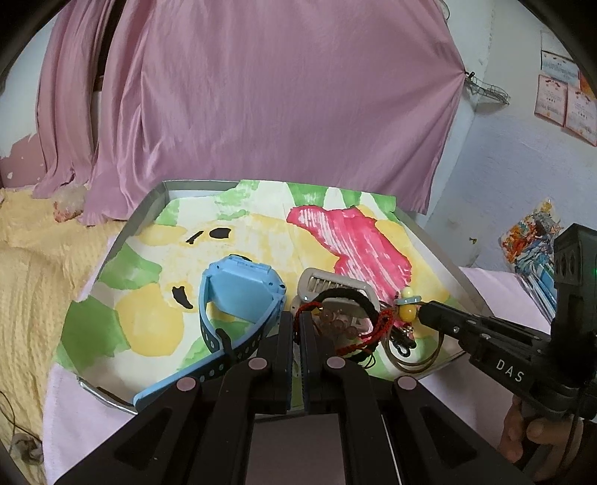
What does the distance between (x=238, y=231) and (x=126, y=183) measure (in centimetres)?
59.5

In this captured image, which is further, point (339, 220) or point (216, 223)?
point (339, 220)

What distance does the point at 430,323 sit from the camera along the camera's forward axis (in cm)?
15.4

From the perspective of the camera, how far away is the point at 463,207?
3.379 ft

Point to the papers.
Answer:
(563, 101)

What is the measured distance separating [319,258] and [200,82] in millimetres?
783

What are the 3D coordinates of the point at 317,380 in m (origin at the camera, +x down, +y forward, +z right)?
(0.042, 0.072, 0.008)

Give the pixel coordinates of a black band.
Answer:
(358, 299)

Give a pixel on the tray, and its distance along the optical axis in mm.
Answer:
(144, 209), 196 mm

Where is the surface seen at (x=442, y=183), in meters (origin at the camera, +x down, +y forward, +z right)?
(-0.461, 1.120, 0.887)

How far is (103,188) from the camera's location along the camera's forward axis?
568mm

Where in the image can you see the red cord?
(373,332)

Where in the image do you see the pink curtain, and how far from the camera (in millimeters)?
(269, 105), 693 millimeters

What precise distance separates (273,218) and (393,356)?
0.20m

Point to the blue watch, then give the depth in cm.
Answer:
(239, 295), 14.4 cm

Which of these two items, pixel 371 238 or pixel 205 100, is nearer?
pixel 371 238

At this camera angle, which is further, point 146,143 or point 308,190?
point 146,143

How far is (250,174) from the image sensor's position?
82.9cm

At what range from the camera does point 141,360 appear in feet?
0.35

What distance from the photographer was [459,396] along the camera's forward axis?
137 mm

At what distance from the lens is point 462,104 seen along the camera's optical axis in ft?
2.61

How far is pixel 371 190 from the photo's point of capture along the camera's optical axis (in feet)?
3.13

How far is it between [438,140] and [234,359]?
1255 mm
